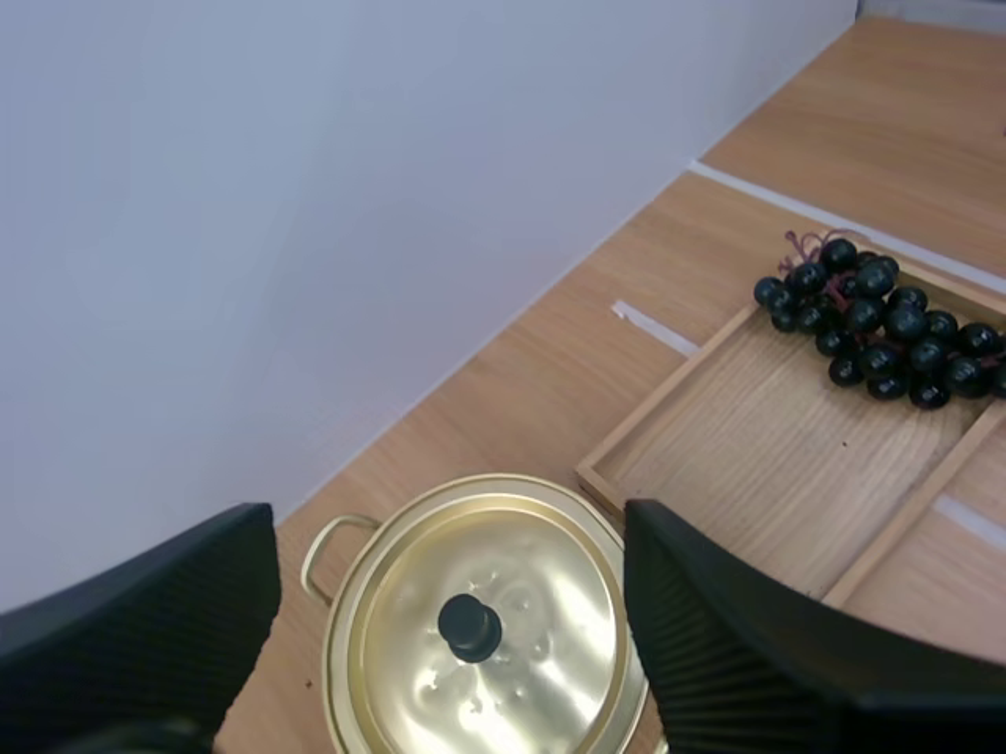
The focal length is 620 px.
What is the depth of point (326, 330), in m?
0.397
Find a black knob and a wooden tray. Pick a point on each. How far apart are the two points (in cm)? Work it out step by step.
Black knob: at (469, 627), depth ≈ 27.9 cm
Wooden tray: at (805, 475), depth ≈ 36.8 cm
Offset in the image plane ≈ 20.4 cm
Depth offset = 36.8 − 27.9 = 8.9 cm
Distance = √(offset in the image plane² + depth offset²) = √(20.4² + 8.9²) = 22.3 cm
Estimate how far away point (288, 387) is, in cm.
40.2
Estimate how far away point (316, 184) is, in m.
0.339
